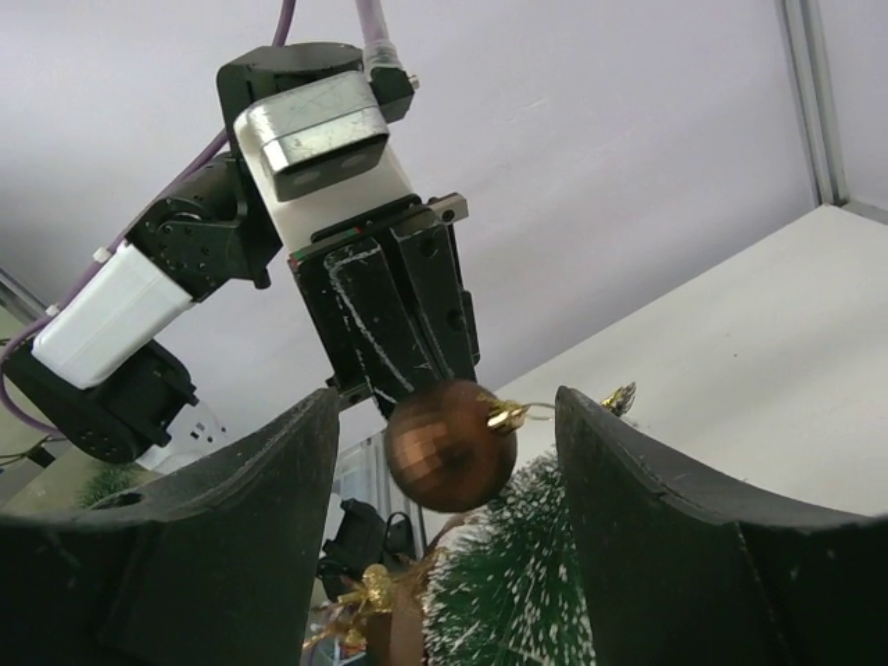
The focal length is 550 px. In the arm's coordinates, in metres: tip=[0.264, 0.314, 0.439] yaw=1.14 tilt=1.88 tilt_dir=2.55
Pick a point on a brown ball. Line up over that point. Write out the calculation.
Brown ball: pixel (451, 464)
Going straight down, the gripper lands: below the image
Error right in the image ~ -0.017 m
Error up in the image ~ 0.015 m
Image right, in the arm's axes = (cos(yaw), sin(yaw)) = (cos(1.14), sin(1.14)) = (0.418, 0.909)
Image up, in the arm's axes = (-sin(yaw), cos(yaw)) = (-0.909, 0.418)
Move = error right * image right + error up * image up = -0.017 * (0.418, 0.909) + 0.015 * (-0.909, 0.418) = (-0.021, -0.009) m
Target = tip + move = (0.264, 0.314) + (-0.021, -0.009) = (0.243, 0.305) m
Length of the move = sqrt((-0.021)**2 + (-0.009)**2) = 0.023 m
Lined up already (within 0.02 m)? 0.023 >= 0.02, so no
